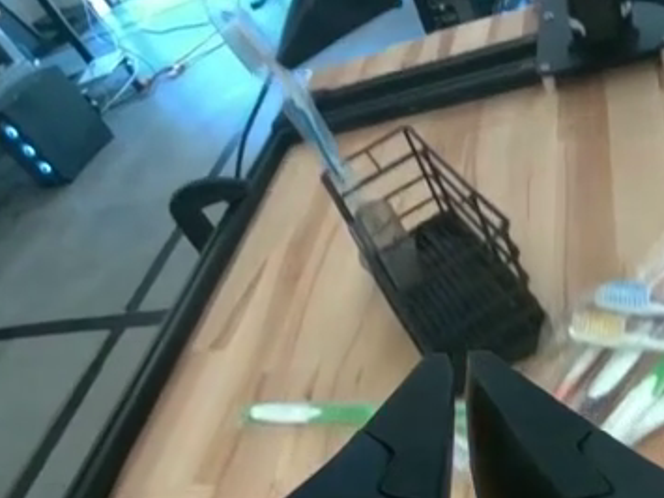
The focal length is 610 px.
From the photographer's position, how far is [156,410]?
0.50 meters

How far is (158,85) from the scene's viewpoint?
414.2cm

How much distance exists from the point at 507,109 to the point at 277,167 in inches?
10.39

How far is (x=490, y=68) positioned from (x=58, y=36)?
4.40 meters

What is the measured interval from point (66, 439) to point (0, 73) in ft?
8.13

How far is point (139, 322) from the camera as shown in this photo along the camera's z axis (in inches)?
87.47

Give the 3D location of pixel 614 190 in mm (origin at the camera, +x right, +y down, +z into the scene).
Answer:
(213, -45, 435)

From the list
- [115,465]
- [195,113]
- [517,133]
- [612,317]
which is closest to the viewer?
[612,317]

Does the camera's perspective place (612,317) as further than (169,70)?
No

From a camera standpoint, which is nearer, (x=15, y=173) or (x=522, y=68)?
(x=522, y=68)

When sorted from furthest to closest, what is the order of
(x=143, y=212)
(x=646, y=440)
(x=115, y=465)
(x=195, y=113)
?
(x=195, y=113), (x=143, y=212), (x=115, y=465), (x=646, y=440)

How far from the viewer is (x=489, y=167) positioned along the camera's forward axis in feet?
1.72

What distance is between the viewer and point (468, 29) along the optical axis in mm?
728

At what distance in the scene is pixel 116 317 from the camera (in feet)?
7.61

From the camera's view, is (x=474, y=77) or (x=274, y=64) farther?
(x=474, y=77)

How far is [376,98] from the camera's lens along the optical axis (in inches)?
27.32

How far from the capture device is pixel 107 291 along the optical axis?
98.19 inches

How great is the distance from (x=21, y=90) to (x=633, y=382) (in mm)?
3671

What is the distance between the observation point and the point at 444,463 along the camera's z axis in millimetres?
66

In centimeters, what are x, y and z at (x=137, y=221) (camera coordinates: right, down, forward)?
(-85.8, -11.9, 283.3)

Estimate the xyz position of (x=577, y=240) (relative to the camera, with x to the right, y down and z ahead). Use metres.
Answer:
(0.176, -0.006, 0.417)

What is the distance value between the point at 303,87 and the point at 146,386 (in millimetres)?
276

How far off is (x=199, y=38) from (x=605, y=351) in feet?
14.52
